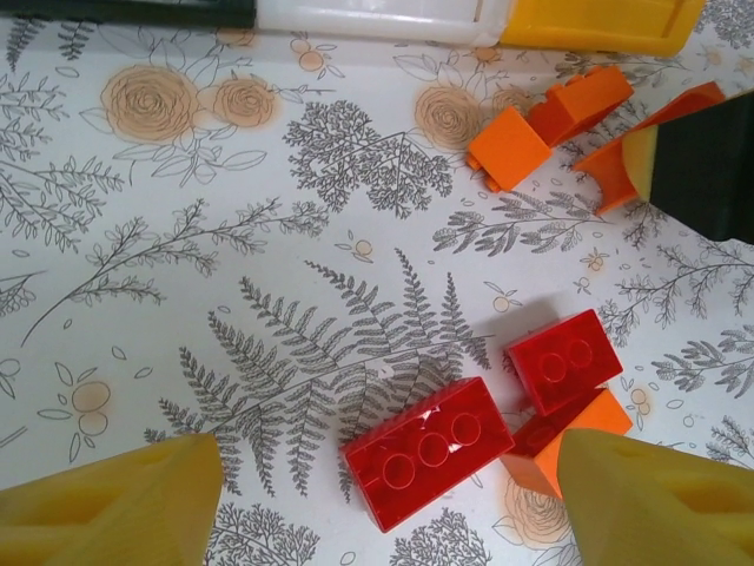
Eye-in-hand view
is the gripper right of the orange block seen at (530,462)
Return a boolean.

False

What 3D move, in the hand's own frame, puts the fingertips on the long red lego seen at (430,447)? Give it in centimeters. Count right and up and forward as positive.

+1.7, -6.4, +6.4

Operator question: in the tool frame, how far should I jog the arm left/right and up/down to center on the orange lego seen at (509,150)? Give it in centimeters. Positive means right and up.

+6.1, +3.3

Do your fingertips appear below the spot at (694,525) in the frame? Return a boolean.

False

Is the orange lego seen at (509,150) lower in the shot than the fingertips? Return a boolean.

False

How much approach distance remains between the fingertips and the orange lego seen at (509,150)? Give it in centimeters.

16.2

